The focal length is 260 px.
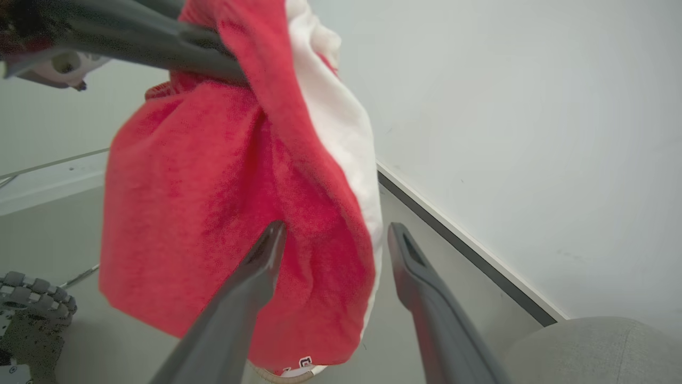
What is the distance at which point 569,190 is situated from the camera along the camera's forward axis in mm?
522

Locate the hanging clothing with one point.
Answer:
(213, 213)

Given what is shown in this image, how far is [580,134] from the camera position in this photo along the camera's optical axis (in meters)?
0.478

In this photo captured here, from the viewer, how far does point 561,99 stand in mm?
485

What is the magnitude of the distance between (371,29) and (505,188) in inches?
24.68

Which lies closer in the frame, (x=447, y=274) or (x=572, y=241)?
(x=572, y=241)

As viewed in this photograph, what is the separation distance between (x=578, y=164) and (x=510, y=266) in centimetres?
30.2

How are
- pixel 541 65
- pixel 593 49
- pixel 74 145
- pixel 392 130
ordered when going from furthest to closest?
pixel 392 130 → pixel 74 145 → pixel 541 65 → pixel 593 49

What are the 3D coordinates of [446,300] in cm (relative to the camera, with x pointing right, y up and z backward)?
(2.9, -2.4, -7.1)

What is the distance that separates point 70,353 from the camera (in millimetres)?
377

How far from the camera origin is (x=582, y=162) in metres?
0.488

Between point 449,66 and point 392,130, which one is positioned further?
point 392,130

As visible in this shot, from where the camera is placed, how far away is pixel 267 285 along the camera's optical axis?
0.084m

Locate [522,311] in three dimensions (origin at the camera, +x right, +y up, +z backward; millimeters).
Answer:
(489, -266, -680)

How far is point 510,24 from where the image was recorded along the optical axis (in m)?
0.512

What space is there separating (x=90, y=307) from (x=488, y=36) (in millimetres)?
946

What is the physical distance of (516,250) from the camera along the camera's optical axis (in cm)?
65.3

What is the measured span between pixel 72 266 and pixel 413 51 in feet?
3.070
